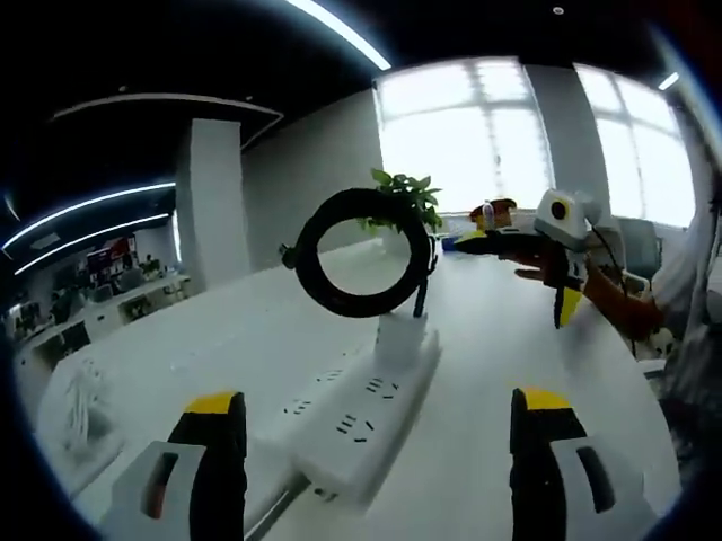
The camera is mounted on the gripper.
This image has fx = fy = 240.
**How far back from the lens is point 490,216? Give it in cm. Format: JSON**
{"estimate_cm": 118.0}

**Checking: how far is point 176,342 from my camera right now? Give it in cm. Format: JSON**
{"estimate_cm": 33.6}

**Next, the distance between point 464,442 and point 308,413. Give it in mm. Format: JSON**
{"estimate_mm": 114}

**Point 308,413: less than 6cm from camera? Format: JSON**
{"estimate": false}

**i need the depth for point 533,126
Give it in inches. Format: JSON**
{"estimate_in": 58.4}

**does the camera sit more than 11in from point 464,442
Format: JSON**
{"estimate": false}

